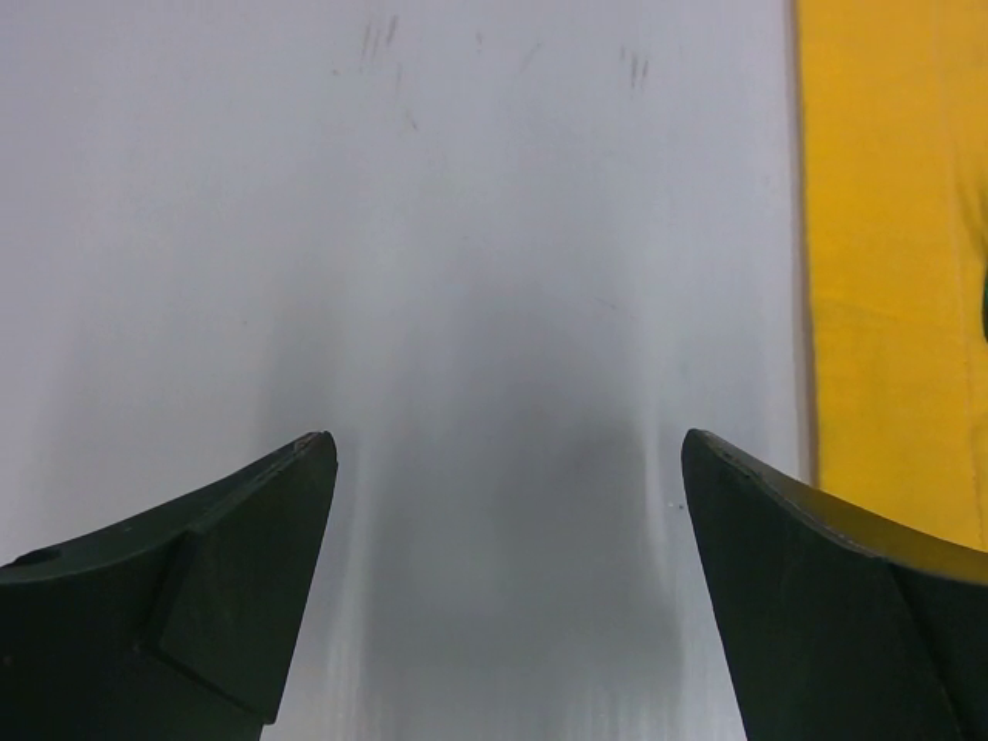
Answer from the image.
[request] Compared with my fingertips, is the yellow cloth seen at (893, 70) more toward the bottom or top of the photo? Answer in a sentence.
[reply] The yellow cloth seen at (893, 70) is closer to the top edge than the fingertips.
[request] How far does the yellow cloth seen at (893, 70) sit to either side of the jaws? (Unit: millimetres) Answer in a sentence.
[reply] The side-to-side move that centers the gripper on the yellow cloth seen at (893, 70) is 129 millimetres right.
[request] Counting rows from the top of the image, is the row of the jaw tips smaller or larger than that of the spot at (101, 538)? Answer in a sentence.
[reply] The row number is smaller for the jaw tips.
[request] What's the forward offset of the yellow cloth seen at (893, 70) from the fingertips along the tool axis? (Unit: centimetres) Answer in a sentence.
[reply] The along-axis distance from the fingertips to the yellow cloth seen at (893, 70) works out to 12.6 centimetres.
